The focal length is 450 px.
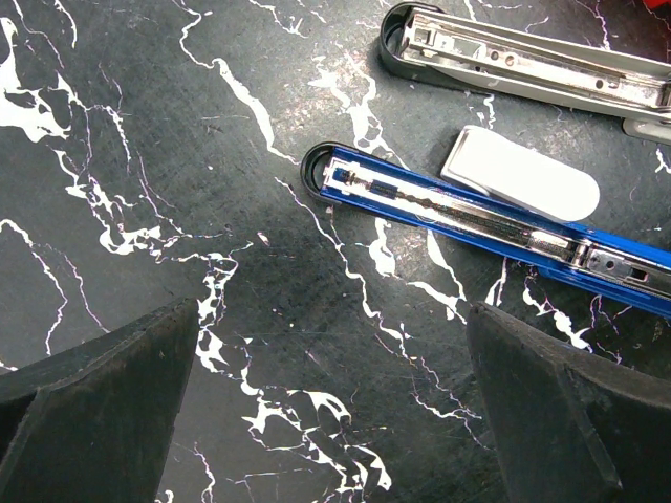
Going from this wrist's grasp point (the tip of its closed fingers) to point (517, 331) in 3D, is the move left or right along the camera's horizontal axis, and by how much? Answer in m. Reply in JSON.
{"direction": "right", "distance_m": 0.047}

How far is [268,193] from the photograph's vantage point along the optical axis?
233mm

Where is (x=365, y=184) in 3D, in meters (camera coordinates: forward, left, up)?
(0.214, -0.014, 0.031)

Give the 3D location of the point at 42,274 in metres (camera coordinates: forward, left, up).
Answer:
(0.234, 0.152, -0.012)

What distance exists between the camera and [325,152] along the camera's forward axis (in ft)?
0.733

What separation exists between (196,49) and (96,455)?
0.191 m

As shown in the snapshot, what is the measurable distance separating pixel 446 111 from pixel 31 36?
0.669 feet

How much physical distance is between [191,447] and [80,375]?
196 mm

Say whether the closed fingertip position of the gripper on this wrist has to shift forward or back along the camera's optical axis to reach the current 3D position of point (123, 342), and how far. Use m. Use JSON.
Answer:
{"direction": "back", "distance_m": 0.047}

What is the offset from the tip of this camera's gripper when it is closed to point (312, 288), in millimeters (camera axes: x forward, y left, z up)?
(94, 10, -1)

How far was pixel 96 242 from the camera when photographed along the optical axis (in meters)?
0.233

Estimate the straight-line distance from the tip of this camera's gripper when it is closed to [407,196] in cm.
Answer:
9.3

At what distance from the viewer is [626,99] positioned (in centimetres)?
21.6

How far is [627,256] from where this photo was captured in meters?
0.223

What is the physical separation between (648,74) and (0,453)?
27.4cm

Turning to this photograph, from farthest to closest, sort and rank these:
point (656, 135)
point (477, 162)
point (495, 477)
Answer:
point (495, 477), point (656, 135), point (477, 162)

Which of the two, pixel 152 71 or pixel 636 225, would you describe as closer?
pixel 152 71

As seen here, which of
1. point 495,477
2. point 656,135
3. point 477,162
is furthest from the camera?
point 495,477

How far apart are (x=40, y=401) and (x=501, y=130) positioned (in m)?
0.228

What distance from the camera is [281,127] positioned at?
0.228m

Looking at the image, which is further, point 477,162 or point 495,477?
point 495,477

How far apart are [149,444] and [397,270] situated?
0.521ft

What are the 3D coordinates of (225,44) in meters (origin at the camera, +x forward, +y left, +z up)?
(0.220, 0.053, 0.100)

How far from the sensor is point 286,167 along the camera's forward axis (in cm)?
23.2

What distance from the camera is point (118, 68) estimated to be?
0.219m

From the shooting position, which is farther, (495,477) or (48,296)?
(495,477)

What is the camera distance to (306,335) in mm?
248
